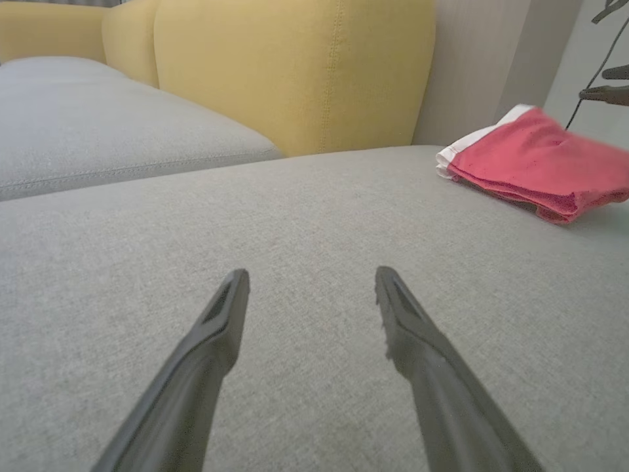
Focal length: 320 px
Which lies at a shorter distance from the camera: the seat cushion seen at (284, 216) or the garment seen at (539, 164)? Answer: the seat cushion
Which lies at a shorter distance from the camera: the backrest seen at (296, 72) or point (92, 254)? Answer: point (92, 254)
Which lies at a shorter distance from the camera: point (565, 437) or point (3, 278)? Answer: point (565, 437)
